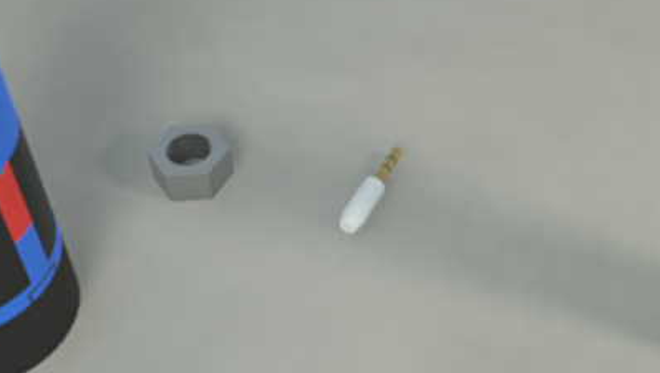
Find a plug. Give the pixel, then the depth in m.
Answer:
(368, 194), 0.532 m

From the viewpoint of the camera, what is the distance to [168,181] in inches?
21.23

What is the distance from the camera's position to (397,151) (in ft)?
1.826

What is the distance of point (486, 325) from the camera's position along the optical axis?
1.597 feet

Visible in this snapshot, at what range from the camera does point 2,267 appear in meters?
0.435

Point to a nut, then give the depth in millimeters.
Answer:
(188, 150), 566 millimeters

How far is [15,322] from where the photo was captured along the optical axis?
459mm

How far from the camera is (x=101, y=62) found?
0.633 m

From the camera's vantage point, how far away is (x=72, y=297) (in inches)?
19.52
